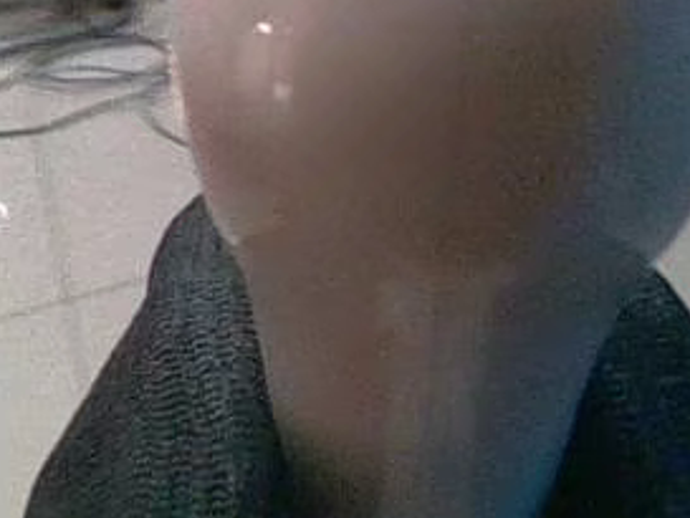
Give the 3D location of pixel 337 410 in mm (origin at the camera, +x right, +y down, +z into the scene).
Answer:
(0, 9, 60)

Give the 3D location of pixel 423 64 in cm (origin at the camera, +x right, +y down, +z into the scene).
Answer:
(0.4, -1.0, 5.4)

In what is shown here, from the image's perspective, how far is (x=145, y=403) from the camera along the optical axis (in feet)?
0.22

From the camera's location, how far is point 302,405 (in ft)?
0.20

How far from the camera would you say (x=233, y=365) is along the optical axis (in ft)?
0.22

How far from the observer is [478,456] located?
0.06 metres

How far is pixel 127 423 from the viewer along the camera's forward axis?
0.217 ft

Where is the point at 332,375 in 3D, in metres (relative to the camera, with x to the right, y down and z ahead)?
(-0.001, 0.006, 0.059)

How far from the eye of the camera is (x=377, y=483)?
6.4 cm

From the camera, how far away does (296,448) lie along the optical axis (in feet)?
0.21

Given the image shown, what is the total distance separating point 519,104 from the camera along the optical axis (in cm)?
5.5

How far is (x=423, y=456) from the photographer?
0.06 metres
